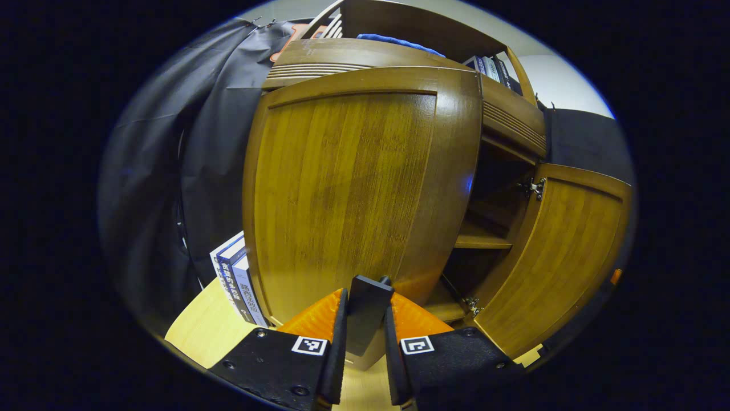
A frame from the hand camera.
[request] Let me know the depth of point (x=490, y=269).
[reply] about 35.7 cm
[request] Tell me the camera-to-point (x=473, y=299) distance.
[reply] about 37.8 cm
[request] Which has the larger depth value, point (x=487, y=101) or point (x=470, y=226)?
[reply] point (x=470, y=226)
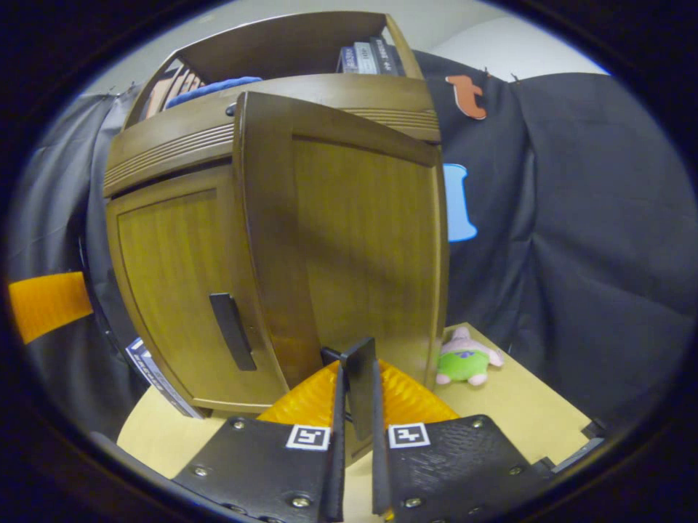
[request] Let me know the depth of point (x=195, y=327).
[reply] about 28.7 cm
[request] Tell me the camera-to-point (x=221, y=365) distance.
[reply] about 31.1 cm
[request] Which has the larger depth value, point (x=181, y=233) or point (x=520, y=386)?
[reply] point (x=520, y=386)
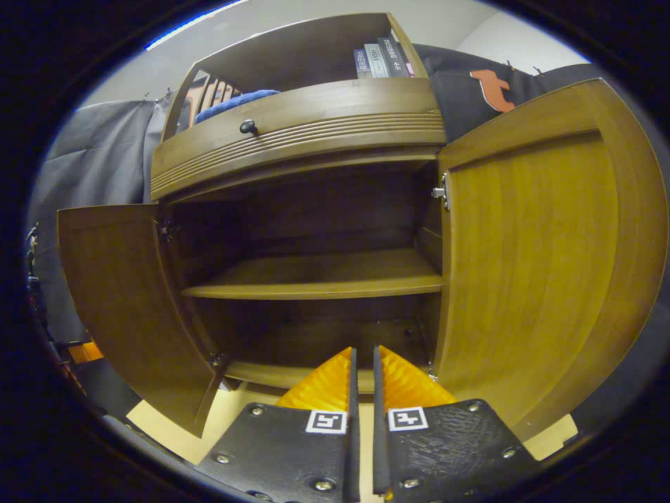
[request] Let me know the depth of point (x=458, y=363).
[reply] about 25.5 cm
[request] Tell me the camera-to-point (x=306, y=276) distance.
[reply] about 42.8 cm
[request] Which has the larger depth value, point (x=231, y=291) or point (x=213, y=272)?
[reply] point (x=213, y=272)
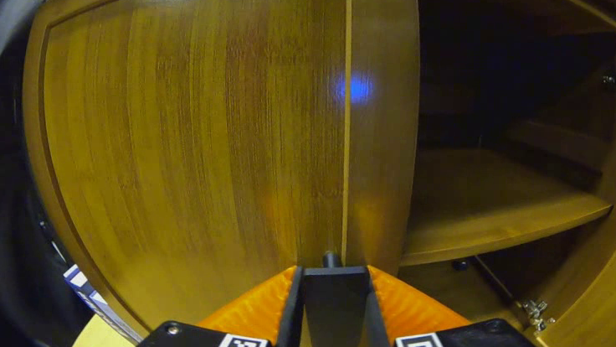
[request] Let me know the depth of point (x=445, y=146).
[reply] about 40.7 cm
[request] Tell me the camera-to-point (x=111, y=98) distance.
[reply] about 11.2 cm
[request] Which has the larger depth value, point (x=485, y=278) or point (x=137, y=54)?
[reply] point (x=485, y=278)
